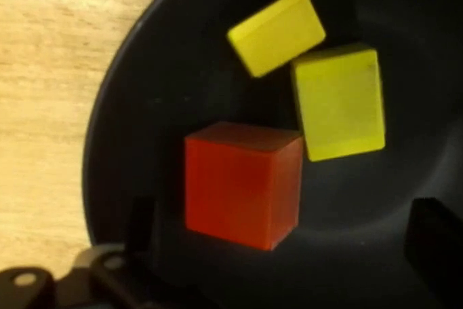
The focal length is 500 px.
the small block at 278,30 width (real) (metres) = 0.03
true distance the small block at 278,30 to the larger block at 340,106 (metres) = 0.03
